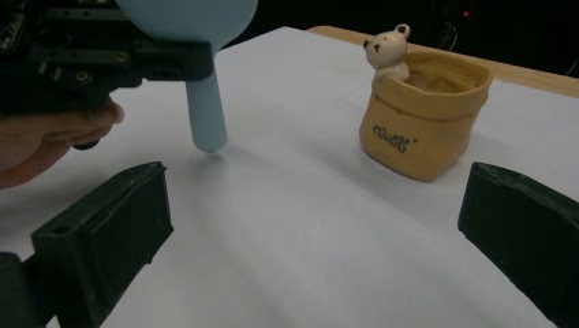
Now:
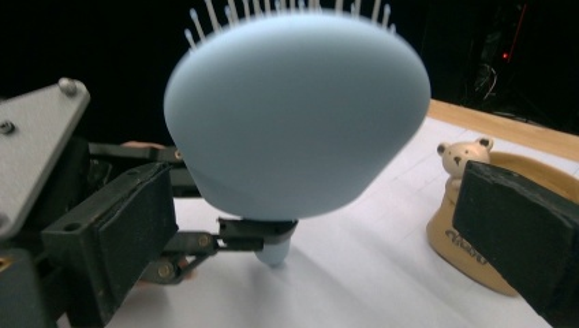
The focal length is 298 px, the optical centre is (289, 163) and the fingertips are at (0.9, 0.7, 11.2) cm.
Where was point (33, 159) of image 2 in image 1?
out of view
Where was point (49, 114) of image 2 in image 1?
out of view
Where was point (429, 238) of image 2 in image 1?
[361, 142]
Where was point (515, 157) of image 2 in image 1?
[436, 55]
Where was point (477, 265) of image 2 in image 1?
[397, 154]
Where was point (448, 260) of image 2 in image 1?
[376, 158]
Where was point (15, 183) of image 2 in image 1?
out of view
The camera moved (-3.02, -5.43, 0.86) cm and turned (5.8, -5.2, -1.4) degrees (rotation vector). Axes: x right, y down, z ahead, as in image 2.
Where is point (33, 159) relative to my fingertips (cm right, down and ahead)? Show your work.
Same point in image 1: out of view, so can't triangulate
Depth ≈ 10.8 cm
Right of the camera = (x - centre x) × depth / focal length = (33 - 289) × 10.8 / 298 = -9.3 cm
Down from the camera = (y - centre y) × depth / focal length = (159 - 163) × 10.8 / 298 = -0.1 cm
From the fingertips = (right, down, depth) - fingertips = (-9.3, -0.1, 10.8) - (0.9, 0.7, 11.2) = (-10.2, -0.8, -0.4) cm
Would the fingertips close on that exact spot? no
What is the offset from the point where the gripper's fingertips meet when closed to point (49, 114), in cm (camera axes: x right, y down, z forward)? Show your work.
Same point in image 1: out of view, so can't triangulate
Depth ≈ 11.0 cm
Right of the camera = (x - centre x) × depth / focal length = (49 - 289) × 11.0 / 298 = -8.9 cm
Down from the camera = (y - centre y) × depth / focal length = (114 - 163) × 11.0 / 298 = -1.8 cm
From the fingertips = (right, down, depth) - fingertips = (-8.9, -1.8, 11.0) - (0.9, 0.7, 11.2) = (-9.8, -2.5, -0.2) cm
Would the fingertips close on that exact spot? no
